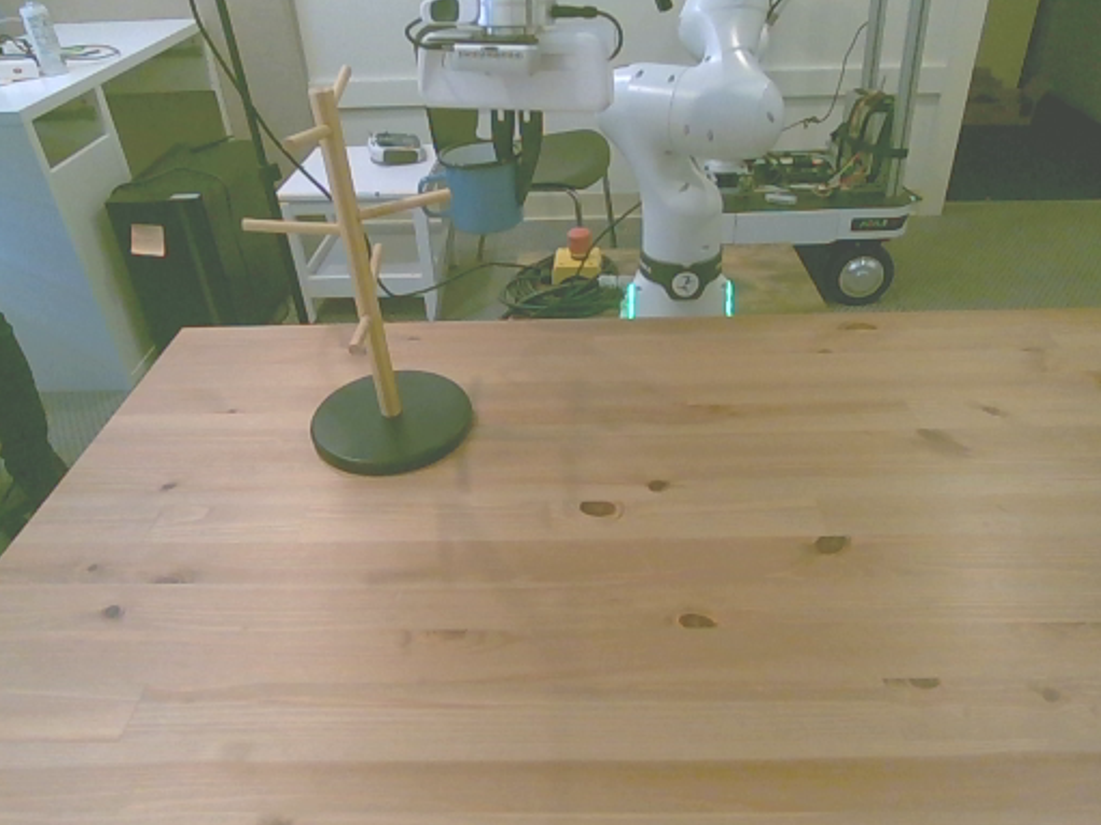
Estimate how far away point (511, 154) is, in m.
0.867
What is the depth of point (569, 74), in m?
0.808
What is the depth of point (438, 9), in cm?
79.9
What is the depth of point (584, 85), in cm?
80.8
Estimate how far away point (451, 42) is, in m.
0.819
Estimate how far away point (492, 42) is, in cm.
80.3
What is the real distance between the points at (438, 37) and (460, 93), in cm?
5.6
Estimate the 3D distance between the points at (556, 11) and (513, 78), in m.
0.074
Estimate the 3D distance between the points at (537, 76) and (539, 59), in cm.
1.6
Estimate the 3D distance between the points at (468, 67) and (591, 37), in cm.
12.9
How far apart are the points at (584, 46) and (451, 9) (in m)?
0.133
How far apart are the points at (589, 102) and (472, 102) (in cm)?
12.2
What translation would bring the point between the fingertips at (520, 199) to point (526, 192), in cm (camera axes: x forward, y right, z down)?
-1.2, 0.7, -0.4
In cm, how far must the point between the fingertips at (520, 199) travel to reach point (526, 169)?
3.9
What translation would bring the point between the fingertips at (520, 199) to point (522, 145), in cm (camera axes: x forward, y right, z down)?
-3.9, 0.4, -4.7
